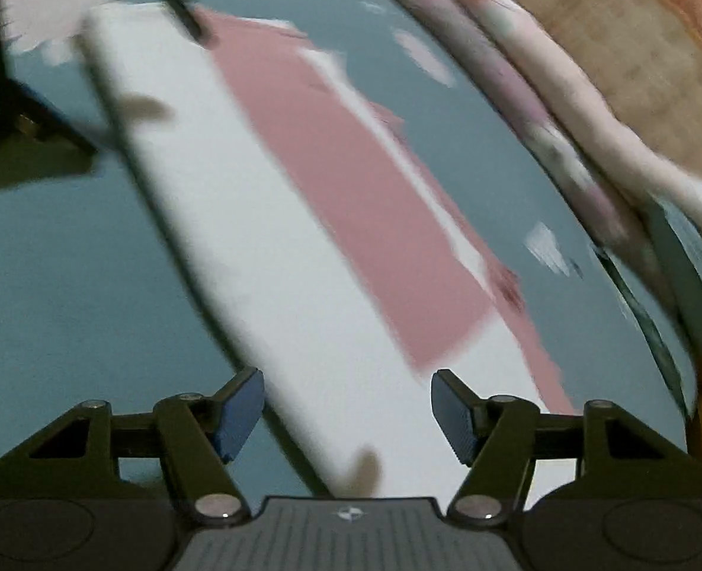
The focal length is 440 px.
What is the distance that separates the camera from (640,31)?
155.2 centimetres

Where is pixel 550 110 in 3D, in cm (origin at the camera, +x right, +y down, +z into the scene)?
(41.8, -36.5, 81.0)

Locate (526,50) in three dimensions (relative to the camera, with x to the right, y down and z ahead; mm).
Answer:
(372, -496, 789)

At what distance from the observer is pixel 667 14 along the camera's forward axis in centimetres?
143.0

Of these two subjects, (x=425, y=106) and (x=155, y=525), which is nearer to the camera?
(x=155, y=525)

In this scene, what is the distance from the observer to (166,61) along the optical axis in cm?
23.0

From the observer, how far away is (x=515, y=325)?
353mm

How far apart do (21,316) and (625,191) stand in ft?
3.133

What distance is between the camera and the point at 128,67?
207 millimetres

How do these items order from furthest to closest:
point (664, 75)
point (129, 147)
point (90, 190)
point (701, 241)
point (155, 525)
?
point (664, 75) > point (701, 241) > point (129, 147) > point (90, 190) > point (155, 525)

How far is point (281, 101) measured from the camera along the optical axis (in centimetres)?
28.3

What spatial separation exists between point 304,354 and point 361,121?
0.732 feet

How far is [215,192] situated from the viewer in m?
0.207

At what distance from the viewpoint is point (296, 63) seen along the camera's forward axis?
1.079ft

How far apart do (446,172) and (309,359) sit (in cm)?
32.0

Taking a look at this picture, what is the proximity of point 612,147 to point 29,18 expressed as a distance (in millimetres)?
920

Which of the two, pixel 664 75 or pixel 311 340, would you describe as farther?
pixel 664 75

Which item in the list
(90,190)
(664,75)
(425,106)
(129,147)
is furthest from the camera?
(664,75)

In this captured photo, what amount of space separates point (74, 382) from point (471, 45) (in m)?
0.953

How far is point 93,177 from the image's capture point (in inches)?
6.99

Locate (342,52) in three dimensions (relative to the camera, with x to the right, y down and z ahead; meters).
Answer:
(-0.010, -0.265, 0.455)

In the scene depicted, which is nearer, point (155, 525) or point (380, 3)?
point (155, 525)

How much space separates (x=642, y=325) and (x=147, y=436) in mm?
903
